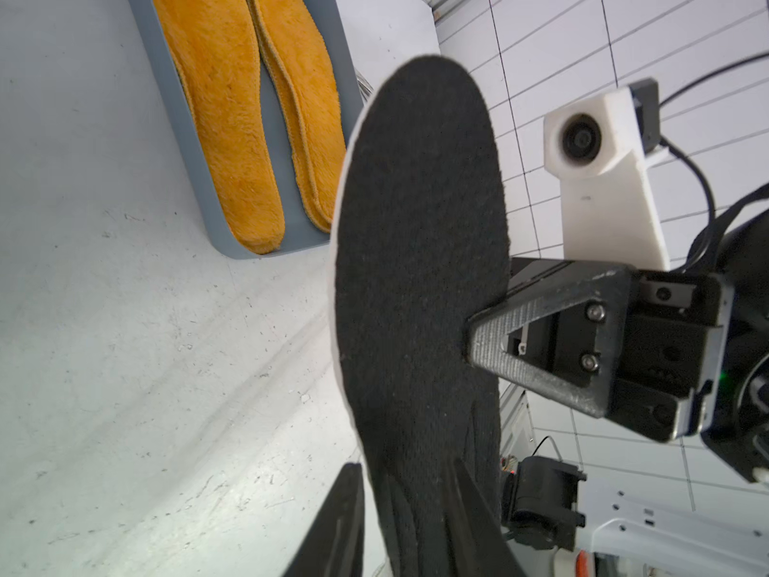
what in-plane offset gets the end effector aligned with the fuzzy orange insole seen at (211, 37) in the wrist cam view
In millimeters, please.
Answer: 134 left / 136 up
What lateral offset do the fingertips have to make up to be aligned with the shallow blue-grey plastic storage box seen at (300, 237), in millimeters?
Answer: 86 left
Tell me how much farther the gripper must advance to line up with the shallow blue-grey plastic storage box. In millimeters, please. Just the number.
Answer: 232
